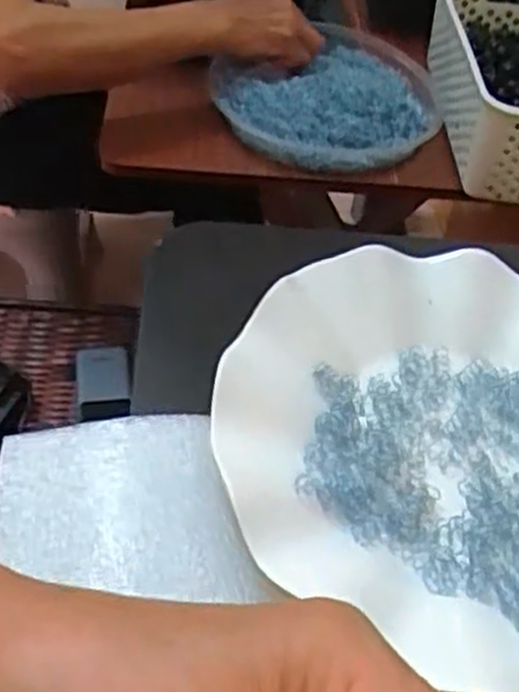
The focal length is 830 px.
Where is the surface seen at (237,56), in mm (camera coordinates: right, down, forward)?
(-22, -287, 798)

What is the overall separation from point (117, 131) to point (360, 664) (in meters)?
0.669

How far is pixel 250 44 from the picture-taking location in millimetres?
778

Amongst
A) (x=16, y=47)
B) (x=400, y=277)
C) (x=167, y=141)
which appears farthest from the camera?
(x=167, y=141)

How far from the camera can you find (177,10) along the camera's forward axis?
2.481 feet

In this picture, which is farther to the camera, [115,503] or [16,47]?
[16,47]

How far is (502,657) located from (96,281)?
1250 mm

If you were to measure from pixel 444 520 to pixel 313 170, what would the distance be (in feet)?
1.798

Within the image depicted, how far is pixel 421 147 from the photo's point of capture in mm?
795

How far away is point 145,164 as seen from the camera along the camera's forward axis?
0.753 meters

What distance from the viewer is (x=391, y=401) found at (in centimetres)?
31.7

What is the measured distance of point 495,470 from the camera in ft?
0.990

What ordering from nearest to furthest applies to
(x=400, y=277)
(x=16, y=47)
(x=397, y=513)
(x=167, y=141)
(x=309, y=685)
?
(x=309, y=685)
(x=397, y=513)
(x=400, y=277)
(x=16, y=47)
(x=167, y=141)

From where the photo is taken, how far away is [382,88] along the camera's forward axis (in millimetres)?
823

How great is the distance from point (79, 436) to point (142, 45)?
513mm

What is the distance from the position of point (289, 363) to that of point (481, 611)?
11.0 cm

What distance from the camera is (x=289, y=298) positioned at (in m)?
0.335

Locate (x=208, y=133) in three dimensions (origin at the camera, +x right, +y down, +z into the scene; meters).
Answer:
(-0.048, -0.202, 0.774)

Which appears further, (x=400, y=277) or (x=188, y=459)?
(x=400, y=277)

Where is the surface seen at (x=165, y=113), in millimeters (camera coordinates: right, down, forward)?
(-92, -228, 799)

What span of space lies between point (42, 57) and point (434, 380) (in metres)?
0.501

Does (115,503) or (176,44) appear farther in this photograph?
(176,44)

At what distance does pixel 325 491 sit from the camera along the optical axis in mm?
282
